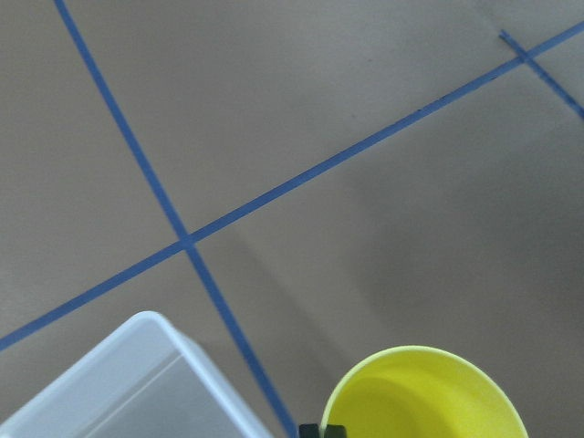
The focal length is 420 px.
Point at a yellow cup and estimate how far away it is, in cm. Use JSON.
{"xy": [412, 391], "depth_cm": 22.1}
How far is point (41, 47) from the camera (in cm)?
46.9
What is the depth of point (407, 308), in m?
0.363
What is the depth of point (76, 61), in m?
0.461
